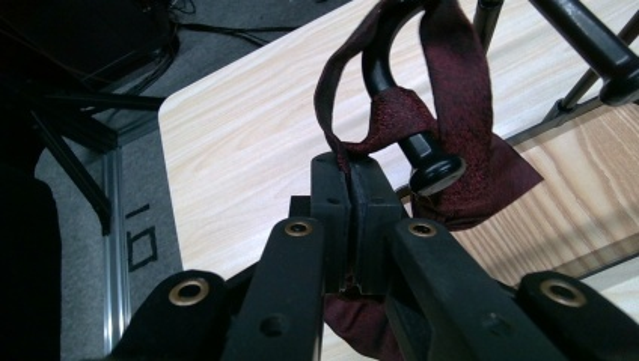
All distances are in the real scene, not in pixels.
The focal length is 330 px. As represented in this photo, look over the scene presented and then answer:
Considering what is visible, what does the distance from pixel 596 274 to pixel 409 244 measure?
0.222 m

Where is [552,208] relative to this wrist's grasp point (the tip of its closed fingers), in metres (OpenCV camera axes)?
(0.152, 0.017, 0.114)

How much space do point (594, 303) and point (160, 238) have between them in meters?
1.149

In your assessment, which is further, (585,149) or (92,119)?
(92,119)

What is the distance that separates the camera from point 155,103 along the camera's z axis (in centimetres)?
116.3

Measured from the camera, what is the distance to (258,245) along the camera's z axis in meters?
0.285

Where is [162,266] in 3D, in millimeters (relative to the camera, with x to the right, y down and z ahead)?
(-488, 268, 1009)

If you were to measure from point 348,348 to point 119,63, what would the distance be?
1.430m

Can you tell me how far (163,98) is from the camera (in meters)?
1.181

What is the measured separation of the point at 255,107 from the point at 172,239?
83.9cm

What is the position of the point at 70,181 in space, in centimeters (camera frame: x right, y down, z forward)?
(-95.8, 0.2, 124.4)

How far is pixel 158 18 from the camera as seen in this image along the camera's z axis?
1.282m

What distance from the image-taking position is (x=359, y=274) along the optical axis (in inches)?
3.48

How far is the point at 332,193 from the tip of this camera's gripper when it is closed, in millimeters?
21

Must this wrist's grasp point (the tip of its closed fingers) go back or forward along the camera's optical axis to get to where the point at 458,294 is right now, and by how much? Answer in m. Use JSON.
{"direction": "back", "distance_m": 0.055}

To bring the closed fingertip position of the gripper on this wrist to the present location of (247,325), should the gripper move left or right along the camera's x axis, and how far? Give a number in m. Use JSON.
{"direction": "left", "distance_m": 0.021}

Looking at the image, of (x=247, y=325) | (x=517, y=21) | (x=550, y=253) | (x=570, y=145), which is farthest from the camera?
(x=517, y=21)

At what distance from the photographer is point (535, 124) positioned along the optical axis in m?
0.238

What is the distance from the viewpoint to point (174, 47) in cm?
134.2

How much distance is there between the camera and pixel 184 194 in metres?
0.327

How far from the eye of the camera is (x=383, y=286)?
0.283 ft

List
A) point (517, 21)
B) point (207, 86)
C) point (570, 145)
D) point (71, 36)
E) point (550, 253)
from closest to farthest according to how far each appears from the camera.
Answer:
point (550, 253), point (570, 145), point (517, 21), point (207, 86), point (71, 36)

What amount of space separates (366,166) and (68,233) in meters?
1.403

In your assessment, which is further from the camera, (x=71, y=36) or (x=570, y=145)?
(x=71, y=36)

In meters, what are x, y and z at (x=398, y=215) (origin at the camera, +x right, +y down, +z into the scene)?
(0.021, 0.009, 0.085)

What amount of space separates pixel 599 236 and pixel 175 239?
1.047 meters

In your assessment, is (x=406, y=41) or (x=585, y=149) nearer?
(x=585, y=149)
